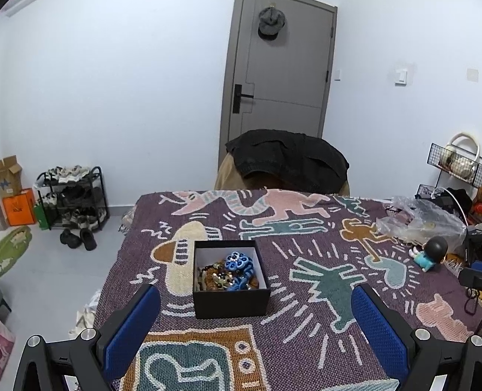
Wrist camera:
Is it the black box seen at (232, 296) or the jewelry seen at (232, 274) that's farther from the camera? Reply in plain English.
The jewelry sits farther back.
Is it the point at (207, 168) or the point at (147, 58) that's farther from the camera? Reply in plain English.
The point at (207, 168) sits farther back.
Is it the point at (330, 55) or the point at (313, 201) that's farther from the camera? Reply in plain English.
The point at (330, 55) sits farther back.
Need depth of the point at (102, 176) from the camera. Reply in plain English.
It's 5.6 ft away.
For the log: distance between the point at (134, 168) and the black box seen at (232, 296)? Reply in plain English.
I'd say 5.8 ft.
